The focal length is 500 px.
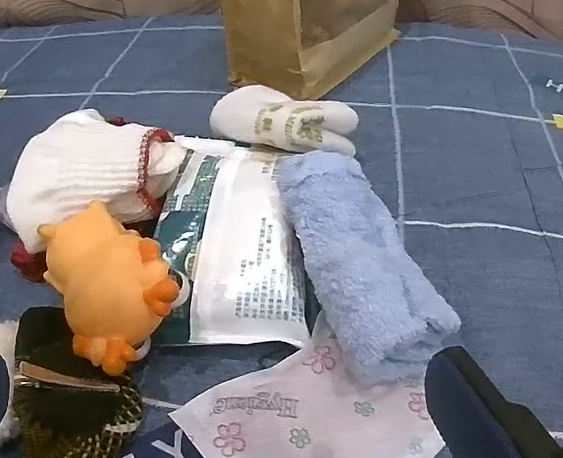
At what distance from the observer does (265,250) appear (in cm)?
22.4

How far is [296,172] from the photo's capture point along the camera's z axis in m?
0.223

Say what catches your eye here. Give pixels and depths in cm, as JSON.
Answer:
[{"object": "blue towel", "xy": [362, 256], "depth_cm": 19.6}]

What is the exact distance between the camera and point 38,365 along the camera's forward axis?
0.177 meters

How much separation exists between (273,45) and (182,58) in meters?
0.124

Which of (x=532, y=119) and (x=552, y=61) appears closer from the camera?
(x=532, y=119)

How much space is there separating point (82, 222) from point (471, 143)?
25.7cm

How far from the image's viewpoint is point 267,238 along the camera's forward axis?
0.227m

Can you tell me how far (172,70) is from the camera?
1.335 feet

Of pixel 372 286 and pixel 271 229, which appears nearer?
pixel 372 286

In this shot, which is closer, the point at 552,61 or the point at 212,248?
the point at 212,248

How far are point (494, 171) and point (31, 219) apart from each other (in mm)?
279

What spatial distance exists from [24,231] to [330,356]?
15.6 cm

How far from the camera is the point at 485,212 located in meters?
0.280

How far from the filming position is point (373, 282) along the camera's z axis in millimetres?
185

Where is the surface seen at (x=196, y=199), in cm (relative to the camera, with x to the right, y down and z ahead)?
(-4.2, -1.5, 24.4)

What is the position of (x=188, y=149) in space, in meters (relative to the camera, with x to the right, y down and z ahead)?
(-0.054, -0.047, 0.287)

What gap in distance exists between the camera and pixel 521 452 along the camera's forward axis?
72 mm
